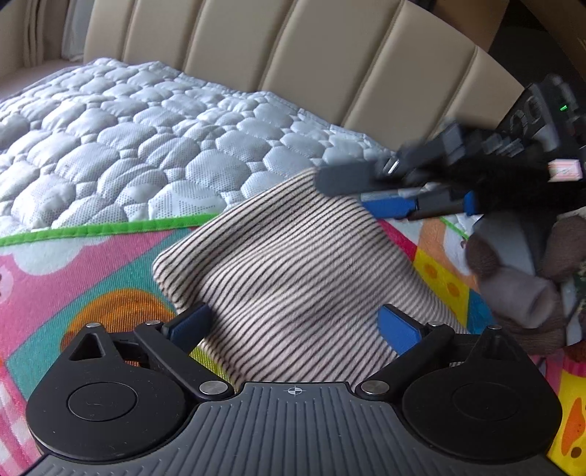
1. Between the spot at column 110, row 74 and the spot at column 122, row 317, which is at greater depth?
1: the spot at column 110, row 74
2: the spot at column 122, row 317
1
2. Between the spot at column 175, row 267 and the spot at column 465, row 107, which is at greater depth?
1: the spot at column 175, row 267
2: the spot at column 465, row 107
2
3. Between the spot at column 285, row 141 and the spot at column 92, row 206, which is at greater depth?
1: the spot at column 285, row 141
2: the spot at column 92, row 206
1
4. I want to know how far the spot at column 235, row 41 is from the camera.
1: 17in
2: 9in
1
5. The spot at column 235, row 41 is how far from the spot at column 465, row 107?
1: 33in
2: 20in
2
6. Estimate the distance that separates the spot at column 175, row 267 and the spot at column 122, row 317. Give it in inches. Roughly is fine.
2in
